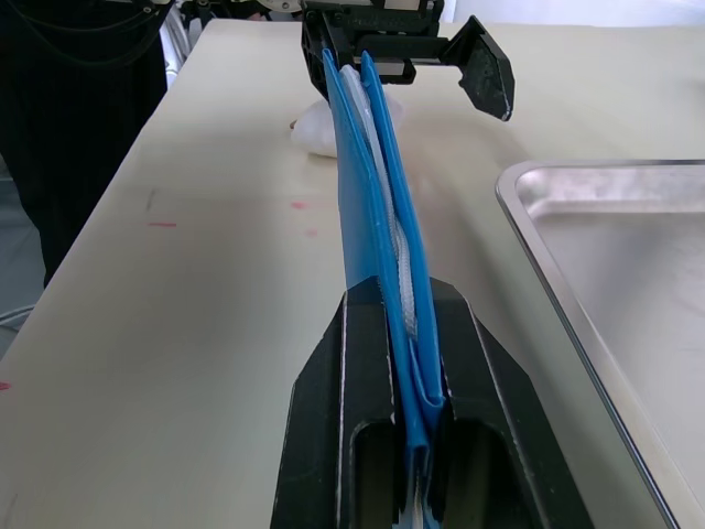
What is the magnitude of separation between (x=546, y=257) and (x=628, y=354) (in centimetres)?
5.4

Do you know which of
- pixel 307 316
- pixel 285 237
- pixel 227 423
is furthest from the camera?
pixel 285 237

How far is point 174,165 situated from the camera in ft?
1.014

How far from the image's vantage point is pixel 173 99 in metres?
0.409

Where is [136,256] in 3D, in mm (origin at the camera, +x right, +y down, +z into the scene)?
(-118, -1, 232)

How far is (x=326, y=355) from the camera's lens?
2.63 inches

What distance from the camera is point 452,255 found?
0.766 ft

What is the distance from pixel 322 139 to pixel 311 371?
0.841 feet

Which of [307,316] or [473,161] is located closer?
[307,316]

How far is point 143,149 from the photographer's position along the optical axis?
0.329 meters

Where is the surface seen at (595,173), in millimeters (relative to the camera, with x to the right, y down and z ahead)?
(147, -52, 264)

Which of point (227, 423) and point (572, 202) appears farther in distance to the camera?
point (572, 202)

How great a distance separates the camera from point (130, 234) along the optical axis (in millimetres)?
247

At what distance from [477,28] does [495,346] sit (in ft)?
0.687

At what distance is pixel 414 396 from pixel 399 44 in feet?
0.739

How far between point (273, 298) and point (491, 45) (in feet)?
0.540

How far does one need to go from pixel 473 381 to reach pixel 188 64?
0.530 metres

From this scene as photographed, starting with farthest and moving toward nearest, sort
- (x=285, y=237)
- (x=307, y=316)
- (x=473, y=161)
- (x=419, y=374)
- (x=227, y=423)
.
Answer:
(x=473, y=161)
(x=285, y=237)
(x=307, y=316)
(x=227, y=423)
(x=419, y=374)

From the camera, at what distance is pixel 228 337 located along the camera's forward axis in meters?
0.189

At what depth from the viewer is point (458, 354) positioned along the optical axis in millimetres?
66

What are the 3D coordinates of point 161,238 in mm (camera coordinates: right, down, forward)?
(-110, -11, 244)

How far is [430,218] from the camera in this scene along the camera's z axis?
0.259m
